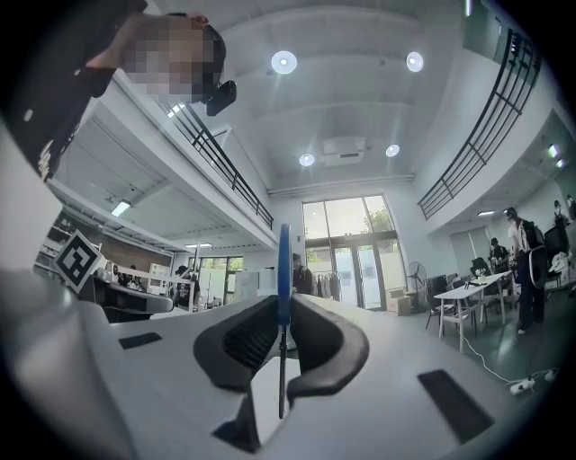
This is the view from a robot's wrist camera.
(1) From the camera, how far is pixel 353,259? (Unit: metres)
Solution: The camera is 4.173 m from pixel 353,259.
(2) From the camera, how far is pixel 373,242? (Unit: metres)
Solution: The camera is 4.175 m from pixel 373,242.
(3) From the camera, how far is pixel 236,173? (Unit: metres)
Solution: The camera is 2.916 m from pixel 236,173.
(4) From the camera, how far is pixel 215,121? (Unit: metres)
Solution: The camera is 3.002 m from pixel 215,121.
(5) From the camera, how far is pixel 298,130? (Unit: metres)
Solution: The camera is 3.928 m from pixel 298,130.
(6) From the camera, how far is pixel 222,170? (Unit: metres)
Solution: The camera is 2.592 m from pixel 222,170.
